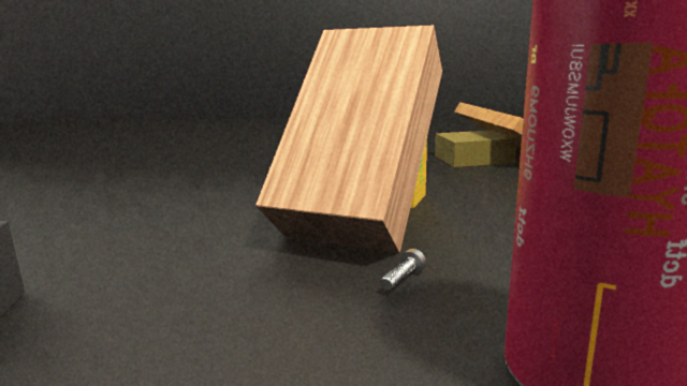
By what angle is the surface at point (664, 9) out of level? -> ~90 degrees
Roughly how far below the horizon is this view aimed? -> ~17 degrees
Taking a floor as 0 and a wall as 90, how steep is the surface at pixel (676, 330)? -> ~90 degrees
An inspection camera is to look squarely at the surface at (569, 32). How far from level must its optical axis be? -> ~0 degrees
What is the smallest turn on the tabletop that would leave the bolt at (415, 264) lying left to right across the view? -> ~56 degrees
